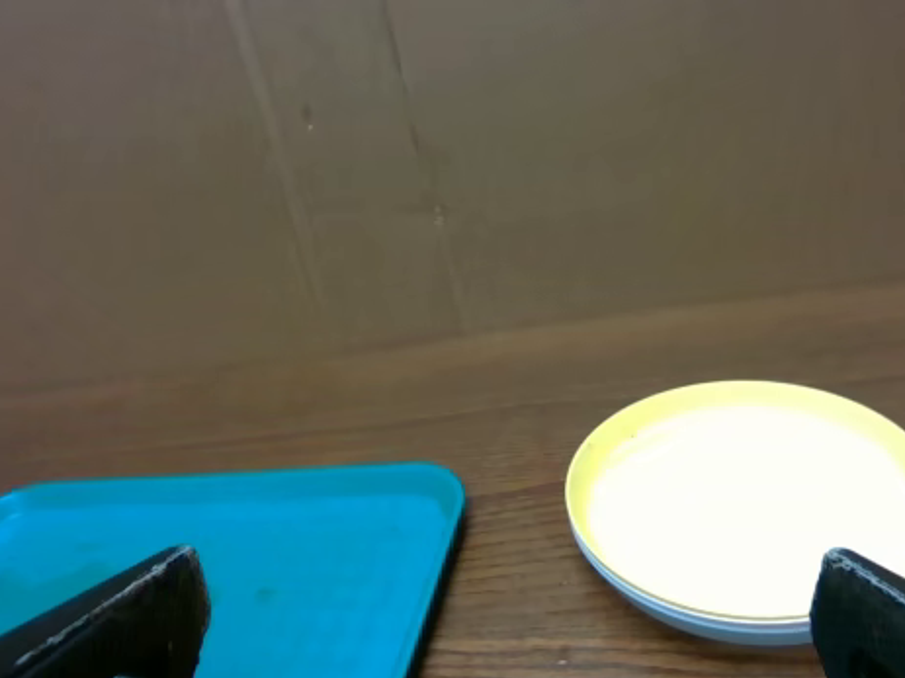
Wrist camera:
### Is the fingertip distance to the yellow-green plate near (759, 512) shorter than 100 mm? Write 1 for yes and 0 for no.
0

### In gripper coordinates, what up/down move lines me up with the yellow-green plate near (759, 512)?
down by 150 mm

